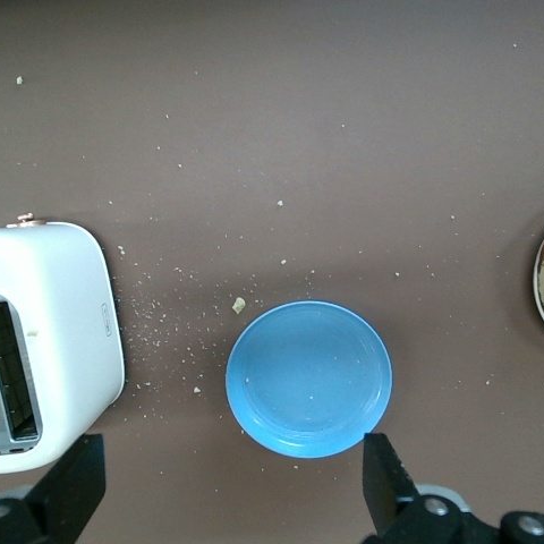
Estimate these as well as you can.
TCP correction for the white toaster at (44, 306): Left by 18.1cm and up by 1.7cm
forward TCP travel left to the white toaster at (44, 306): 22.0cm
